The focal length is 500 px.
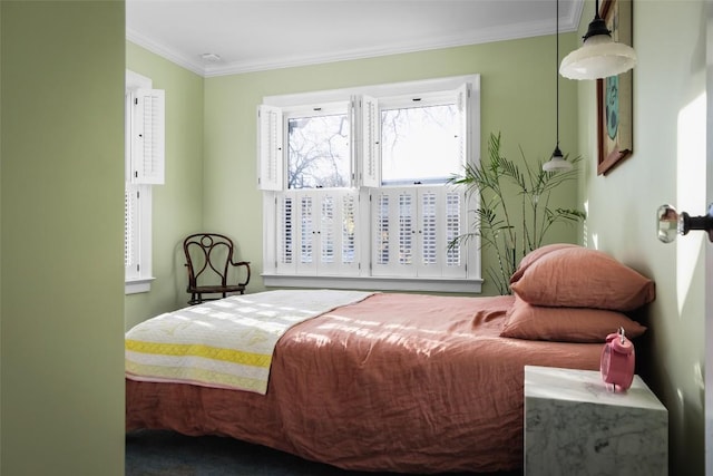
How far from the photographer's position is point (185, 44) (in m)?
4.45

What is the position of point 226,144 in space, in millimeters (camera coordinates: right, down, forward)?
(-1293, -932, 5008)

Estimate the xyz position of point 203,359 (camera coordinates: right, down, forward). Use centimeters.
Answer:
(-66, 53, 218)

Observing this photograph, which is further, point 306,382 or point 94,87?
point 306,382

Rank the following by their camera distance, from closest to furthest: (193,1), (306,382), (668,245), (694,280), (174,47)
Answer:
(694,280)
(668,245)
(306,382)
(193,1)
(174,47)

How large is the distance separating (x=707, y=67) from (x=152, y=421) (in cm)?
231

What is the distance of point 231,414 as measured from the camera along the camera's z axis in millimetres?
2096

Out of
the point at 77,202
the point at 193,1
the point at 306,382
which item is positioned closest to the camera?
the point at 77,202

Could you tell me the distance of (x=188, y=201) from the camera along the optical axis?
16.0 ft

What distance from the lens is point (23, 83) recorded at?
2.71 feet

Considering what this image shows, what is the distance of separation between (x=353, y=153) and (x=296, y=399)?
2.88m

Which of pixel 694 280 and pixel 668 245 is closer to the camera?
pixel 694 280

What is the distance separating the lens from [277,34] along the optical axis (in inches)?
167

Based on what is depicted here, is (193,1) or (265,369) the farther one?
(193,1)

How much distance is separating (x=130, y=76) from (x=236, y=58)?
40.8 inches

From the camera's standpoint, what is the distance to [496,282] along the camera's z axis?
4.20m

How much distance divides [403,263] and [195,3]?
2633 mm

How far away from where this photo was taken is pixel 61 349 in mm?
912

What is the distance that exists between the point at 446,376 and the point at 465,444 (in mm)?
240

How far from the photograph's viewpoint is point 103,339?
101cm

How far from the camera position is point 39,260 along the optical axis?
86cm

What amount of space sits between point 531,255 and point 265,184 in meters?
2.70

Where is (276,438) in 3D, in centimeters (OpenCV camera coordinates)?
(-32, 81, 203)
